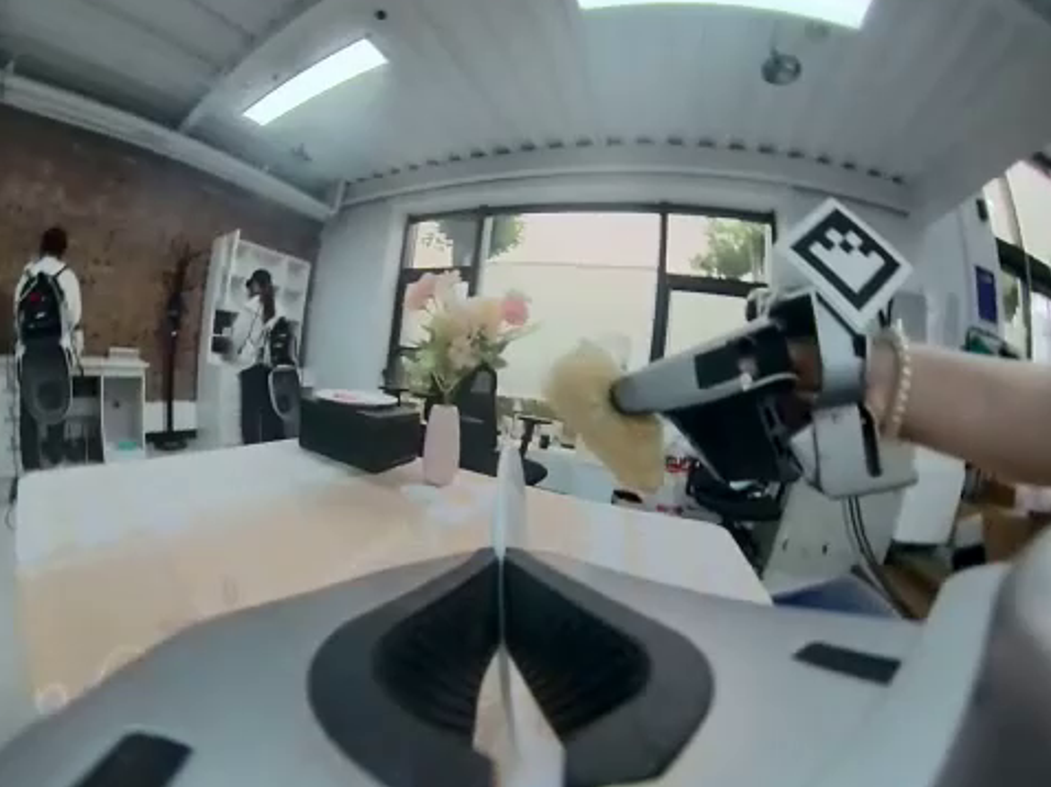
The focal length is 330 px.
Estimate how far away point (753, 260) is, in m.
2.124
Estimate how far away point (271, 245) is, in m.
2.794
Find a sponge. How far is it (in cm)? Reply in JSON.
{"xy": [599, 414], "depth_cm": 20.2}
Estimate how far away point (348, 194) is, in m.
3.086
